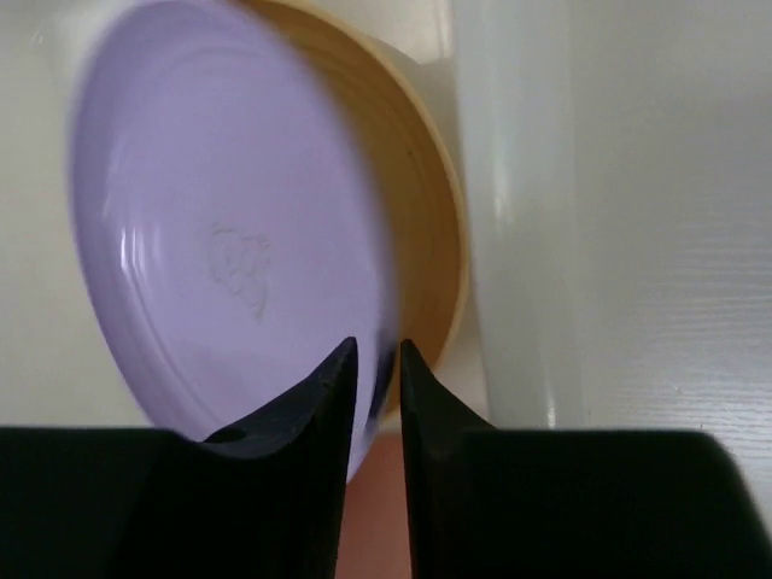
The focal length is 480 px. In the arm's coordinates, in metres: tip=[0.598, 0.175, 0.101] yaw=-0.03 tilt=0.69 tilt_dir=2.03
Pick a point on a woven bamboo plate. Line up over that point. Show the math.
Woven bamboo plate: at (395, 129)
Spot straight below the gripper: (421, 307)
Offset right in the picture ≈ -0.012 m
Offset up in the picture ≈ 0.067 m
Picture right, in the arm's axes = (cos(yaw), sin(yaw)) = (cos(-0.03), sin(-0.03)) = (1.000, -0.030)
Picture up, in the arm's axes = (-sin(yaw), cos(yaw)) = (0.030, 1.000)
Move = offset right * picture right + offset up * picture up = -0.012 * (1.000, -0.030) + 0.067 * (0.030, 1.000) = (-0.010, 0.067) m
New position = tip + move = (0.598, 0.175) + (-0.010, 0.067) = (0.588, 0.242) m
Length of the move = sqrt((-0.010)^2 + 0.067^2) = 0.068 m
Lined up to begin with (within 0.02 m)? 0.068 >= 0.02, so no
